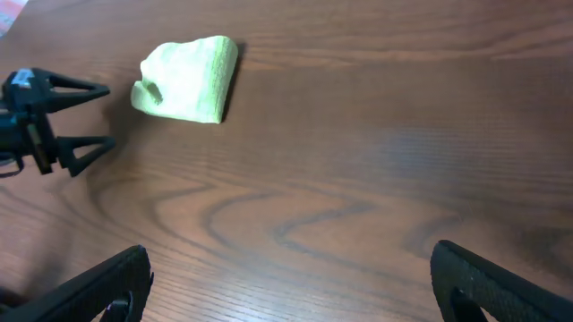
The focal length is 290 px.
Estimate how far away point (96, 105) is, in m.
0.520
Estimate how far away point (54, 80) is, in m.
0.342
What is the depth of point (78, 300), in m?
0.067
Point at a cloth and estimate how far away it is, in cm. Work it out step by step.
Position in the image: (186, 80)
Endpoints: (177, 119), (189, 42)
Size in the image = sqrt((189 - 177)^2 + (119 - 42)^2) = 78 px
Actual size ≈ 11.7 cm
Depth = focal length * actual size / size in the image = 290 * 11.7 / 78 = 43.5 cm
